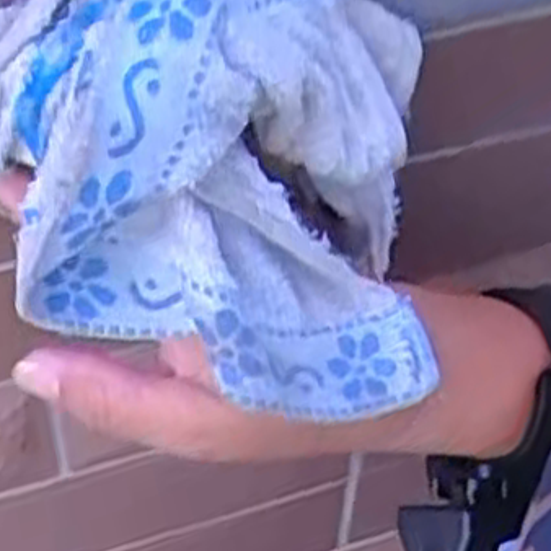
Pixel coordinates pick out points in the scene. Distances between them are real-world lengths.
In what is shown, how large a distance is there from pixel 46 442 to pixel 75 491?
0.04m

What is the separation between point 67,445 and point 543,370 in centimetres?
18.6

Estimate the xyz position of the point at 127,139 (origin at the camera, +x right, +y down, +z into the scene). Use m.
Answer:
(-0.036, -0.033, 0.285)

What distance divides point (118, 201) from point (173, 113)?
2.6 centimetres

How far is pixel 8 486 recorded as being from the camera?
1.491ft

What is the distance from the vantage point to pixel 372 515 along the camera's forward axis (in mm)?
580

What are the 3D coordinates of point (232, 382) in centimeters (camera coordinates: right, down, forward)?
(-1.2, 2.9, 31.5)

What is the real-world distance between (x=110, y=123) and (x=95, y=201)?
2.0cm

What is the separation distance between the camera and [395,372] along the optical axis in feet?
1.14

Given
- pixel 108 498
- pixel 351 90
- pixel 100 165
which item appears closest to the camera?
pixel 100 165

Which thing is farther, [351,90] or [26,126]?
[351,90]

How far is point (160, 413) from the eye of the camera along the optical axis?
34.5 centimetres

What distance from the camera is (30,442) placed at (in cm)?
44.0

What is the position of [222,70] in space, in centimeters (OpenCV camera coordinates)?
(-1.3, -5.1, 29.2)

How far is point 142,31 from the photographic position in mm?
286

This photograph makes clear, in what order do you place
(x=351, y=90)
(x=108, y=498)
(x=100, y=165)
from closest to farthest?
(x=100, y=165) → (x=351, y=90) → (x=108, y=498)

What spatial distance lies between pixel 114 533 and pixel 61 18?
0.27 metres

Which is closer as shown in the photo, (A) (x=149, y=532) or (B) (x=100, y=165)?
(B) (x=100, y=165)

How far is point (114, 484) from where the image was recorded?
1.580ft

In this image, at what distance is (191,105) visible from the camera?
0.29 m

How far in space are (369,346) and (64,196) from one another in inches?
4.46

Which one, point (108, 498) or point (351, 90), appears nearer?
point (351, 90)

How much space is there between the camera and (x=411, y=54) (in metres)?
0.36
